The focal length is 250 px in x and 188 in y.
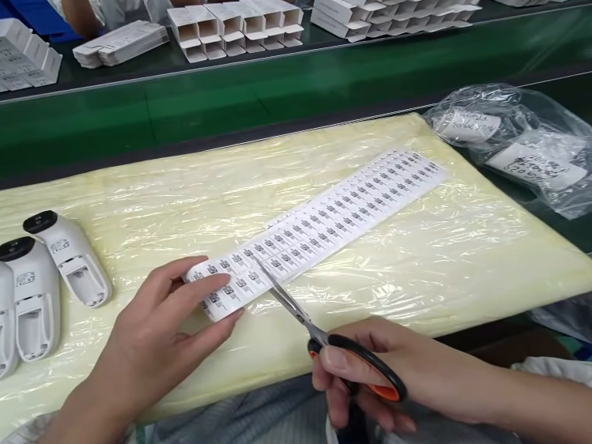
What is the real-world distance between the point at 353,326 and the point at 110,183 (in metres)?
0.355

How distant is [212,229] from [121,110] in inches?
14.74

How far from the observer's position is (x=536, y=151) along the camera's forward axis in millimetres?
361

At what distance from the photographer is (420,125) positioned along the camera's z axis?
0.404m

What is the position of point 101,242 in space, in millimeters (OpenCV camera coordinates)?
(-234, 35, 271)

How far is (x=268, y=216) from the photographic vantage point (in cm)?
30.6

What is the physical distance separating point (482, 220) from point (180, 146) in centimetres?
44.5

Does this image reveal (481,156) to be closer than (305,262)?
No

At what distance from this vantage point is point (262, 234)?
0.928 feet

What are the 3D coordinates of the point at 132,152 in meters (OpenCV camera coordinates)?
(-0.265, -0.147, 0.346)

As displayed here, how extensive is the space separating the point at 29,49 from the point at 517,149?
2.996ft

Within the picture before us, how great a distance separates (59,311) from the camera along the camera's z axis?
236 mm

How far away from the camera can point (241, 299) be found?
221 millimetres

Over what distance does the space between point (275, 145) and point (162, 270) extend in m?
0.271

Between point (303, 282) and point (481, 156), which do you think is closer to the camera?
point (303, 282)

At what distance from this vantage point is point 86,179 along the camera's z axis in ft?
0.974

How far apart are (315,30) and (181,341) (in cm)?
94.1

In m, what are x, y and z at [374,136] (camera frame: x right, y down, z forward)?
(0.119, -0.174, 0.380)

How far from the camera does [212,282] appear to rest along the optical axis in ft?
0.668

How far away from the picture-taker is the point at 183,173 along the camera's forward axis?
317 mm

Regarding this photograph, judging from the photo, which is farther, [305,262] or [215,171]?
[215,171]
